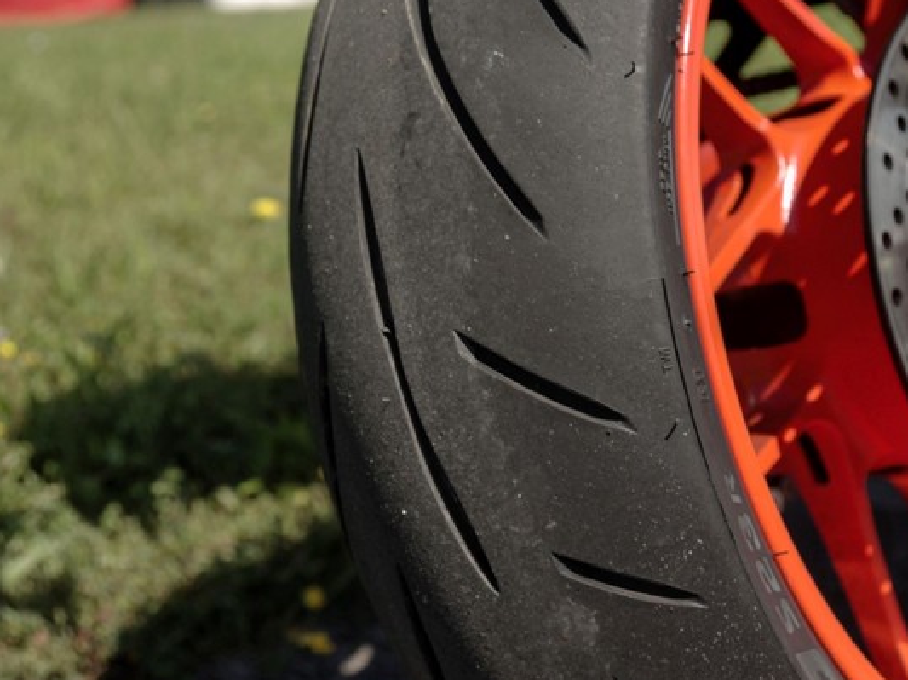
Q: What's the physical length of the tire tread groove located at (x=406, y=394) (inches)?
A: I'd put the tire tread groove located at (x=406, y=394) at 6.7 inches.
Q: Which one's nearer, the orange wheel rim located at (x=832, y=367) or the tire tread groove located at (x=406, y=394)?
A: It's the tire tread groove.
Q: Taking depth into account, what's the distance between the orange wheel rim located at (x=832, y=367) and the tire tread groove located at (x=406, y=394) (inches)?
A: Looks like 11.7 inches.
